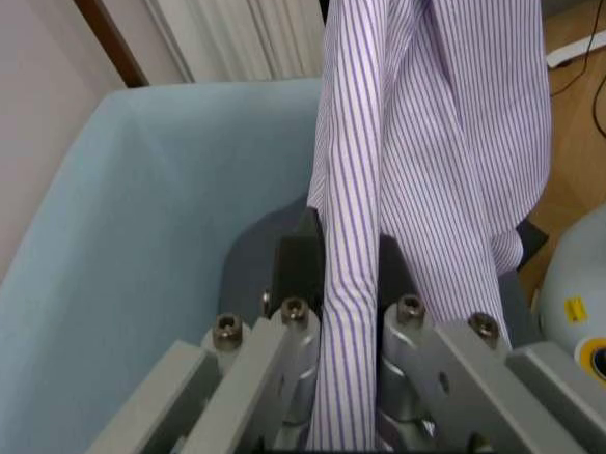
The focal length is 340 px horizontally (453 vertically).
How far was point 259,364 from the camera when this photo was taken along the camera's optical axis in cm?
7.3

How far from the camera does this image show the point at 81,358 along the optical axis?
1.523ft

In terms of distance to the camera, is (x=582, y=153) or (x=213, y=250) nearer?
(x=213, y=250)

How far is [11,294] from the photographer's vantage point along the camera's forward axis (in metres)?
0.443

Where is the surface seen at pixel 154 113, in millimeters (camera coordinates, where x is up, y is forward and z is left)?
(178, 699, 312)

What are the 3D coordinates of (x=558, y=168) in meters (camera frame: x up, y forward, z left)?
(0.146, 1.136, -0.851)

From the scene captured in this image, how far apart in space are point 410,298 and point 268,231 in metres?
0.738

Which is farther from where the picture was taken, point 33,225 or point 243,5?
point 243,5

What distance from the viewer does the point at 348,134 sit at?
0.115 meters

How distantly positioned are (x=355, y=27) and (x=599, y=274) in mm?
817

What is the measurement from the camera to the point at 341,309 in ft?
0.332

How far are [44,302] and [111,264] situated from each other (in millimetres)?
108

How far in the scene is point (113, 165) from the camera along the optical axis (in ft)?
2.015

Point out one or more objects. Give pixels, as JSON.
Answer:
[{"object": "striped shirt", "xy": [434, 138]}]

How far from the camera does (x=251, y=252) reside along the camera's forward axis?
32.67 inches

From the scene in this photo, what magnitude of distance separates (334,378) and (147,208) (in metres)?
0.644

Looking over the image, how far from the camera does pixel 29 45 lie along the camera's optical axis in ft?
1.927

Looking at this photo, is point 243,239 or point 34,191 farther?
point 243,239
